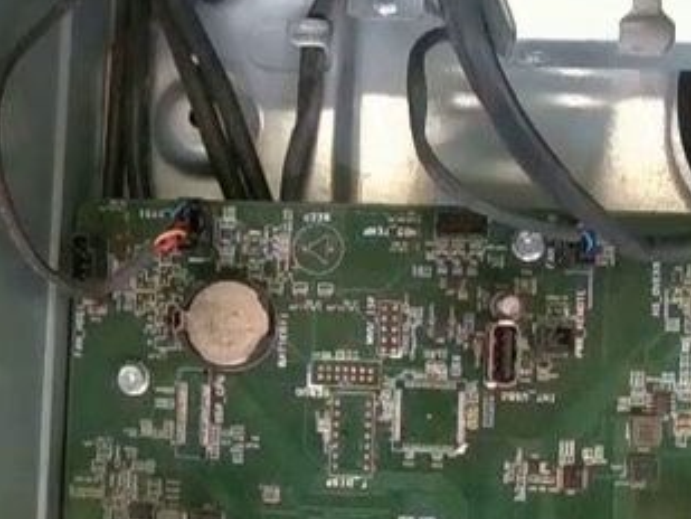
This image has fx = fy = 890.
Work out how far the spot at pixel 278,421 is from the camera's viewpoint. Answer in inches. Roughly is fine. ~8 inches
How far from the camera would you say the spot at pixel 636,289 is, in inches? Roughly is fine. ~8 inches
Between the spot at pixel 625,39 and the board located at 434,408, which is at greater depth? the board located at 434,408
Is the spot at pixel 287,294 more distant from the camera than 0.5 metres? no
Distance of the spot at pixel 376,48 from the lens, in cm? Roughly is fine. ~24 centimetres
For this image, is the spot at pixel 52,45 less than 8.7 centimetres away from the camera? no
